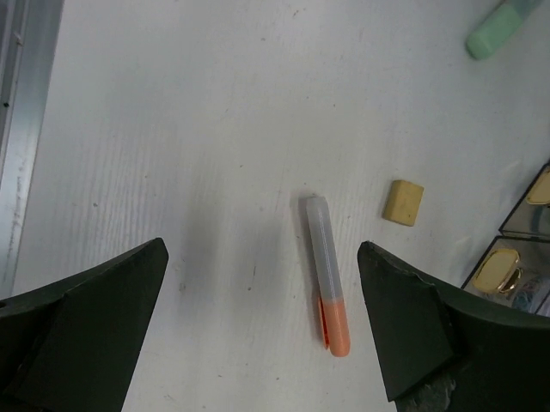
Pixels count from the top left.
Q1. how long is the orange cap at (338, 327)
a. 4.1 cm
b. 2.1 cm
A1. a.

